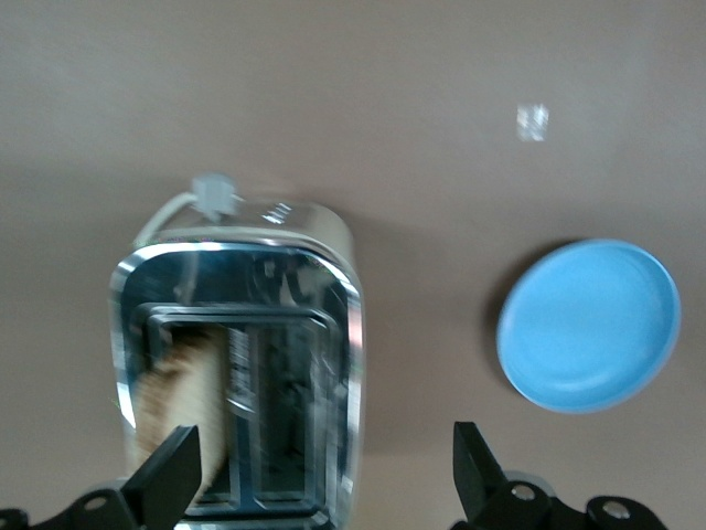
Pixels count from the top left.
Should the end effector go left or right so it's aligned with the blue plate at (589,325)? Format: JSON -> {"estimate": "right"}
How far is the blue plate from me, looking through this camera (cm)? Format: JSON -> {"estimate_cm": 47.3}
